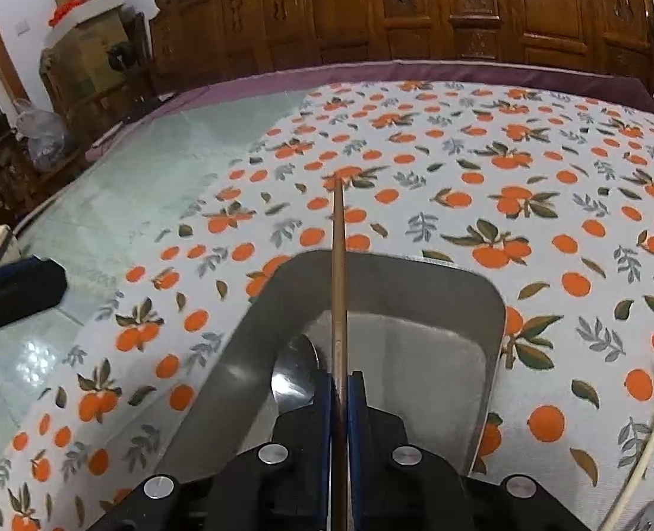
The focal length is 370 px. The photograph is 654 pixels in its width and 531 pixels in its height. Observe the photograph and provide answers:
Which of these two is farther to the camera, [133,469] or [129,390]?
[129,390]

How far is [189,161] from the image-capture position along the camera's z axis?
51.7 cm

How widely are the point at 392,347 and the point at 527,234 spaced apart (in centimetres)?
14.0

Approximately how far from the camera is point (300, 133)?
0.463m

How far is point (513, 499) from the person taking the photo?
0.058m

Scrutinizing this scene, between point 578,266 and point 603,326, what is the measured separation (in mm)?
53

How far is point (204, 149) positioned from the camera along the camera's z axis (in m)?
0.534

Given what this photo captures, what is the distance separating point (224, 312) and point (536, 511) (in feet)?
0.798

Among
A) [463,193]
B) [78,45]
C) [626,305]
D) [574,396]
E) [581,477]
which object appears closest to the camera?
[581,477]

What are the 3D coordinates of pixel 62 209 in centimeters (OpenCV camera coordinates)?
(-52.9, -12.3, 58.7)

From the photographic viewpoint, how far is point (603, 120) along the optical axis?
354mm

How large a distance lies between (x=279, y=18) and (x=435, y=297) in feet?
4.625

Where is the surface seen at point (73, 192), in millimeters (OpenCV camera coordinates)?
(-534, -164, 627)

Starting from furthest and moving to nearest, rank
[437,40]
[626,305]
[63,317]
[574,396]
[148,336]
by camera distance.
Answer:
[437,40] > [63,317] > [148,336] > [626,305] > [574,396]

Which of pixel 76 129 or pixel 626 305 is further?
pixel 76 129

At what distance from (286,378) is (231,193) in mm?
255

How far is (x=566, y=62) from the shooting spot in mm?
797

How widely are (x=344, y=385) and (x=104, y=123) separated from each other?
1843 millimetres

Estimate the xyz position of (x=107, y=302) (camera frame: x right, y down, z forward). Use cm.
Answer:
(-21.5, 3.2, 31.1)

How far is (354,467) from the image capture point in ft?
0.256

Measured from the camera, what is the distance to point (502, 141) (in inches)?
13.73

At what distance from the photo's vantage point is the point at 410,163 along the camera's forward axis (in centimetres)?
35.0

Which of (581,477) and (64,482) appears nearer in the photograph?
(581,477)
